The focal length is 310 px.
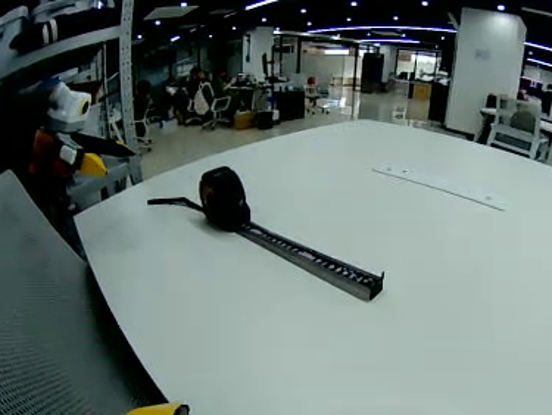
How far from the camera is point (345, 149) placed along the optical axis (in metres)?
0.88

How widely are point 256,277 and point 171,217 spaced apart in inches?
10.34

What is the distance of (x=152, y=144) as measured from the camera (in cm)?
473.6

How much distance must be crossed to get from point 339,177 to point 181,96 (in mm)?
5784

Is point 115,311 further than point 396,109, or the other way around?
point 396,109

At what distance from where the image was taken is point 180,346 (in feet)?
0.92

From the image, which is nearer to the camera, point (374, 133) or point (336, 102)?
point (374, 133)

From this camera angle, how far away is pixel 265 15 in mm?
6078

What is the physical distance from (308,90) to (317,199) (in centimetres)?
563.5

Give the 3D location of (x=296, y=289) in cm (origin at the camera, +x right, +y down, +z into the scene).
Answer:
(2.2, 9.1, 34.1)

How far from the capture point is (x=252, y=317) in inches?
12.13

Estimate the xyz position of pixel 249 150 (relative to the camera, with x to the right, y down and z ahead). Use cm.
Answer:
(-8.3, -16.8, 92.1)

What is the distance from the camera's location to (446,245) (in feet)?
1.29

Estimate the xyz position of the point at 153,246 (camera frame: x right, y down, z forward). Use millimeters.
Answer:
(-195, 52, 465)

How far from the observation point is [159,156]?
3993mm

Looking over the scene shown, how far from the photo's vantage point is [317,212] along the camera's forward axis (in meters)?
0.51

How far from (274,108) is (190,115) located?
1.71 metres

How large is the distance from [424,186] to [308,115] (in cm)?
484.1

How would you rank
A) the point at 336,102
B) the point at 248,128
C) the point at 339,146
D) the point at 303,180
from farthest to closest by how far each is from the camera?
1. the point at 336,102
2. the point at 248,128
3. the point at 339,146
4. the point at 303,180

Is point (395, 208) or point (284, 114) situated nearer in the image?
point (395, 208)

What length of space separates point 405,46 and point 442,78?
1.23 metres

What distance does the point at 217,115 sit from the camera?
17.237 feet

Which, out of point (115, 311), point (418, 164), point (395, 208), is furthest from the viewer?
point (418, 164)
